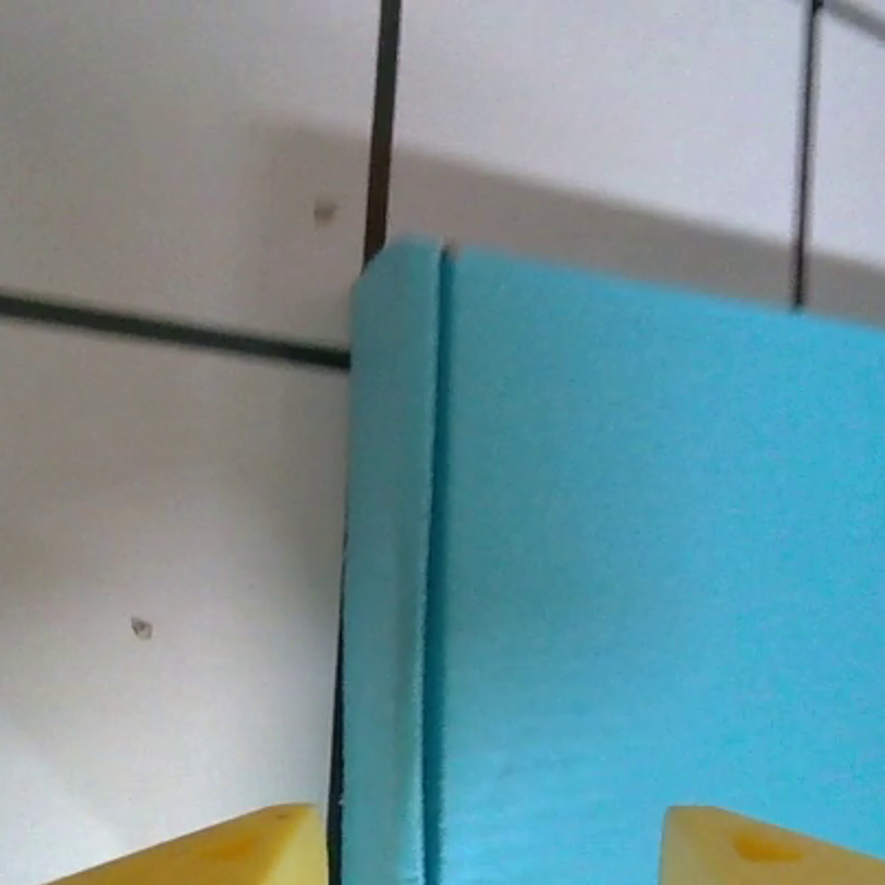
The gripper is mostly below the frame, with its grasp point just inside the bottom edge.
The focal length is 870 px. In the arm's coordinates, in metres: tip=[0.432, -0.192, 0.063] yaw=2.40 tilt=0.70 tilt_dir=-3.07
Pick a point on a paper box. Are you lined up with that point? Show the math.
Paper box: pixel (767, 616)
Where the gripper would land if lowered straight down: (373, 778)
Gap right in the picture ≈ 0.071 m
Gap up in the picture ≈ 0.020 m
Picture right, in the arm's axes = (cos(yaw), sin(yaw)) = (cos(2.40), sin(2.40)) = (-0.737, 0.675)
Picture up, in the arm's axes = (-sin(yaw), cos(yaw)) = (-0.675, -0.737)
Move = gap right × picture right + gap up × picture up = 0.071 × (-0.737, 0.675) + 0.020 × (-0.675, -0.737) = (-0.066, 0.033) m
Goal = tip + move = (0.432, -0.192) + (-0.066, 0.033) = (0.366, -0.159) m
Distance to move = √((-0.066)² + 0.033²) = 0.074 m
Lined up (within 0.02 m)? 0.074 ≥ 0.02, so no
